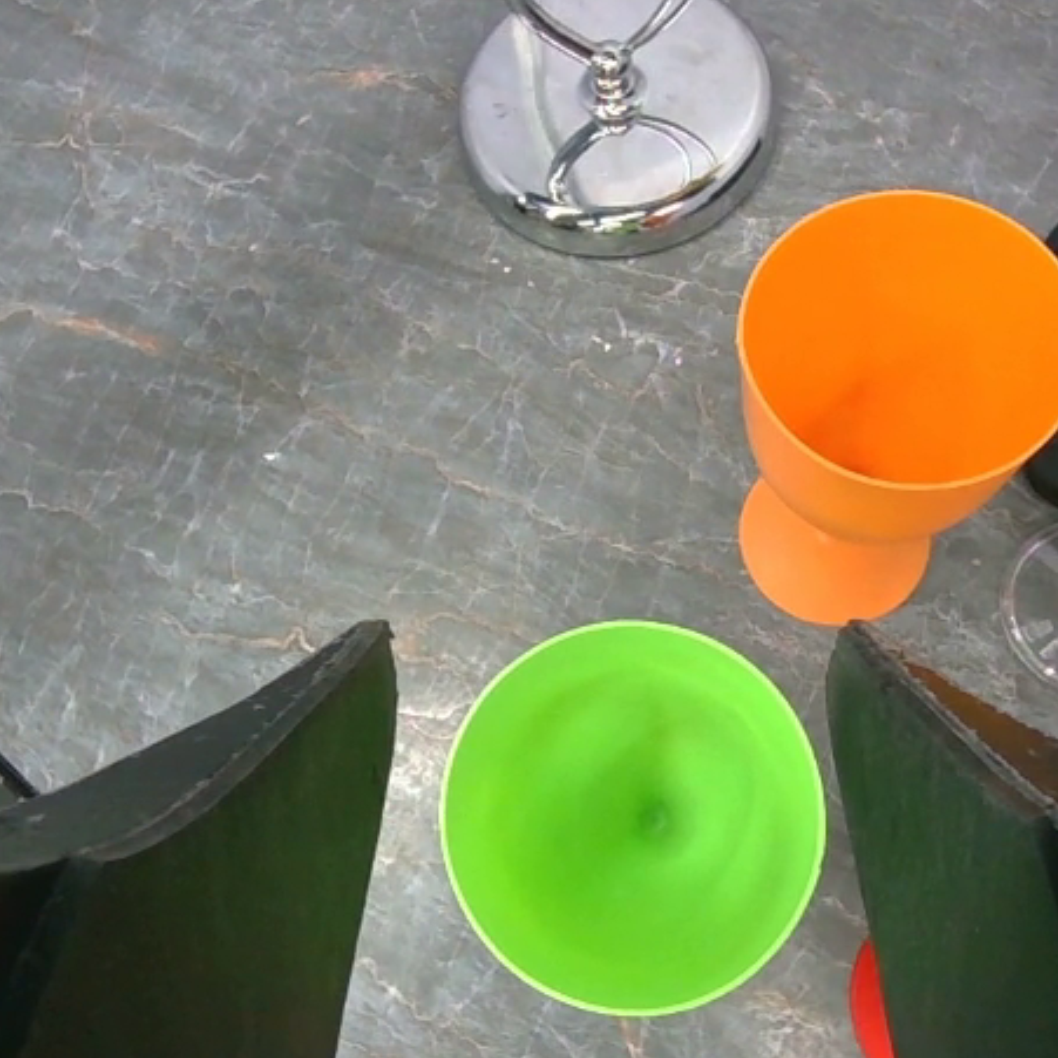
1. If the picture were mirrored vertically, on which side of the orange cup at (x=913, y=346) would the green cup at (x=636, y=815) show up, left or right?
Left
2. Turned a quarter turn clockwise, would the green cup at (x=636, y=815) sit above the orange cup at (x=913, y=346) in the picture?
Yes
